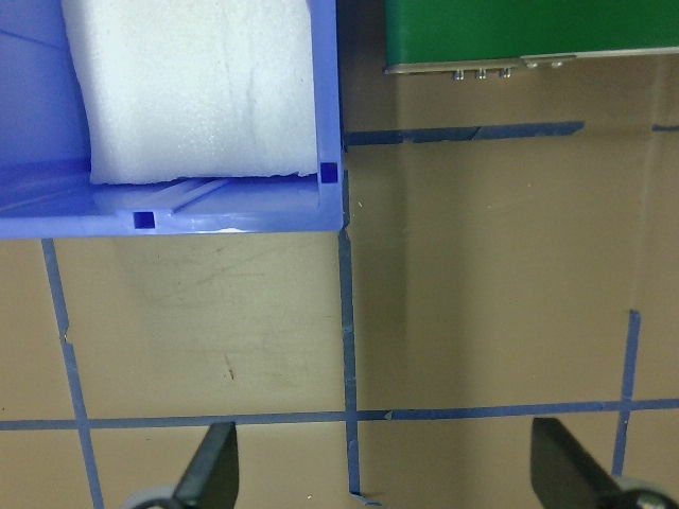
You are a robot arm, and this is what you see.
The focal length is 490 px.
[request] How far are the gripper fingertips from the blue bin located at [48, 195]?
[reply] 264 millimeters.
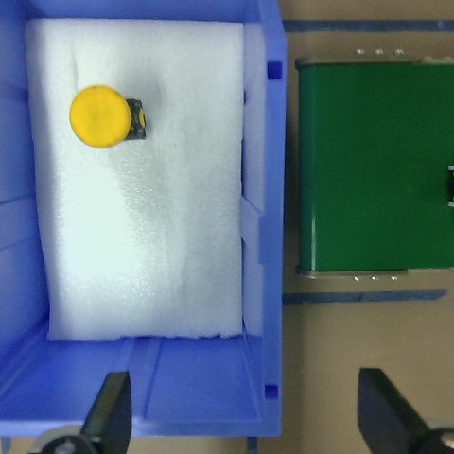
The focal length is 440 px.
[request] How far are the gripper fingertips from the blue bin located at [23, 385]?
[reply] 215 millimeters.
